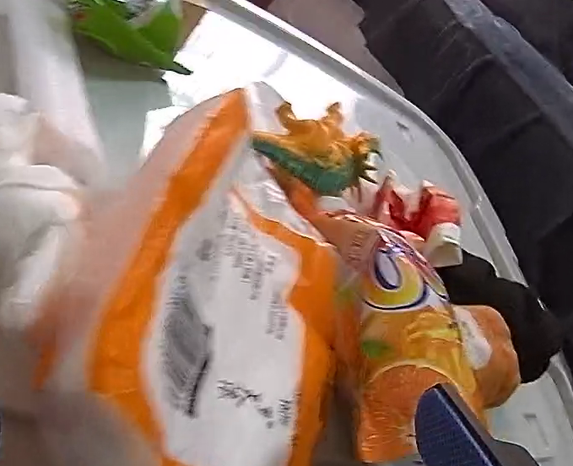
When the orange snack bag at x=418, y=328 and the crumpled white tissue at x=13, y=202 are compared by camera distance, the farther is the orange snack bag.
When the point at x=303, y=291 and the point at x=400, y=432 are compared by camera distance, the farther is the point at x=303, y=291.
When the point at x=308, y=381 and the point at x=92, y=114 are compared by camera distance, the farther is the point at x=92, y=114.
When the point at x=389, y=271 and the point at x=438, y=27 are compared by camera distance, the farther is the point at x=438, y=27.
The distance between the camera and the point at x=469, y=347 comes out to 8.0 inches.
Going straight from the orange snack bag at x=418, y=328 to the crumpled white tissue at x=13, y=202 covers 5.1 inches.
